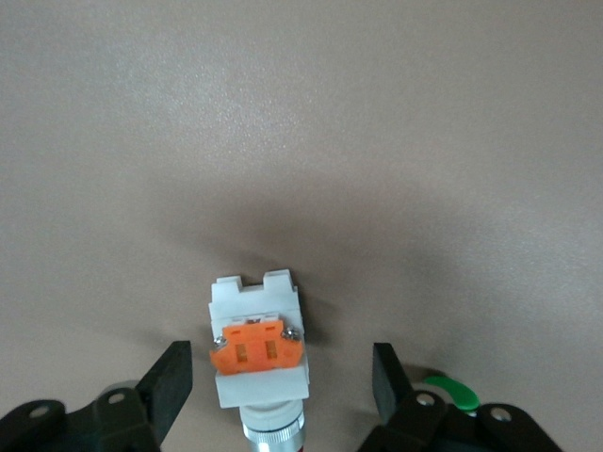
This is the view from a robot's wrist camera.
deeper object, the red button at column 259, row 363 vs pixel column 394, row 388: red button at column 259, row 363
pixel column 236, row 435 depth estimate (centimeters): 18.2
distance from camera to pixel column 464, row 230 (centimeters): 16.7
true distance the red button at column 259, row 363 to pixel column 394, row 388 (centimeters): 5.5
pixel column 299, row 237 distance from lens (centimeters): 16.7
